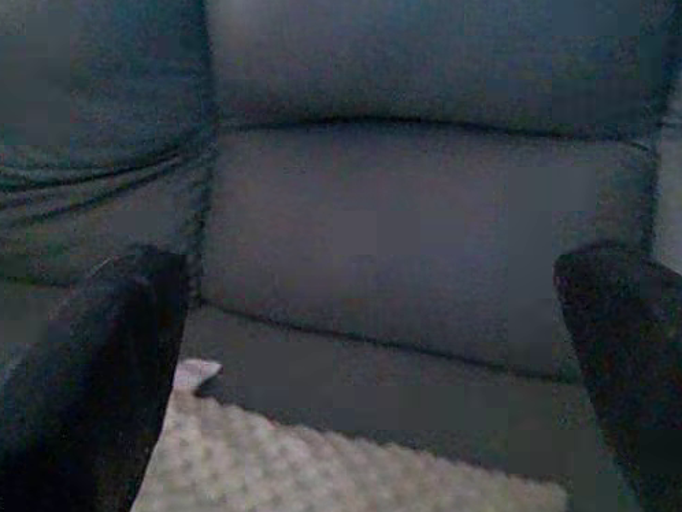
**How far away does the pillow at [333, 494] sit from the point where this was shot?**
42.5 centimeters

**So is point [39, 107] further from the camera than 40 centimeters, would you say? Return a boolean.**
true

**Estimate the camera's range to point [219, 259].**
74.7 centimeters

**Tell me the distance from the viewpoint to point [295, 393].**
60.8 centimeters

**Can you tell how far point [352, 364] is from the camera?**
64.5 centimeters

**distance point [352, 364] and point [255, 106]**
34.0 centimeters

